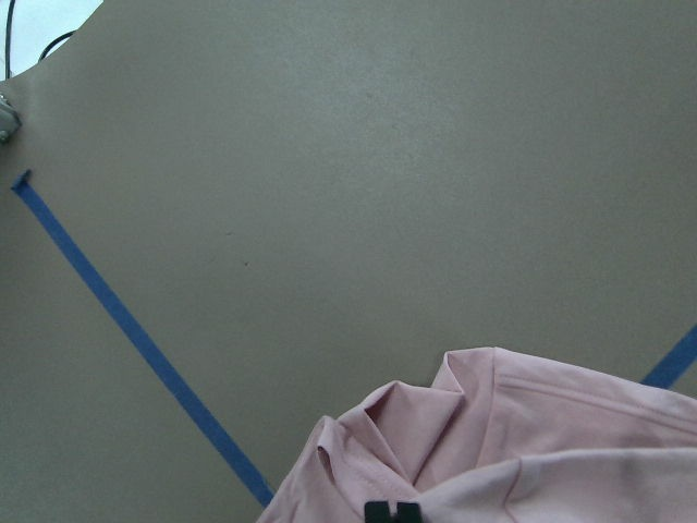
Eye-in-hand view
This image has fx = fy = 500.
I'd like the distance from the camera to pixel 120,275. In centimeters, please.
30.0 cm

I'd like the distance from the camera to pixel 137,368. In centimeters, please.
28.5 cm

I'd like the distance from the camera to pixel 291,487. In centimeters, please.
23.9 cm

